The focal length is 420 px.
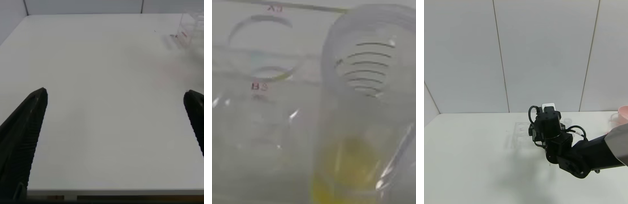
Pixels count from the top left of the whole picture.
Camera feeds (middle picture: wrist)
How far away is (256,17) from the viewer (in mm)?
253

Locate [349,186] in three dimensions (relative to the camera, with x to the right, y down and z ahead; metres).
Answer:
(0.013, 0.031, 0.160)

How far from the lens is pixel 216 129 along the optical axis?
0.206 metres

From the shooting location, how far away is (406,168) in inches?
7.88

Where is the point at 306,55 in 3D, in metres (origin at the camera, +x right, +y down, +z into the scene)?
(-0.005, -0.027, 0.238)

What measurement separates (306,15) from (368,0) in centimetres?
4.2

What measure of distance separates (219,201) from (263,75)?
68 millimetres

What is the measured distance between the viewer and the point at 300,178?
20.2cm

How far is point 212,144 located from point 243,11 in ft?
0.304

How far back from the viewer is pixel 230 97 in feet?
0.693

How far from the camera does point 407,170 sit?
0.656ft

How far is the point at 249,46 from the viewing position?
0.239m

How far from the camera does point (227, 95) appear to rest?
0.212 m

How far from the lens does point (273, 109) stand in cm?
21.1

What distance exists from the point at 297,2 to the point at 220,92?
0.086 m

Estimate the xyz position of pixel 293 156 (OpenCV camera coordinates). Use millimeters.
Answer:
(-10, 26, 205)
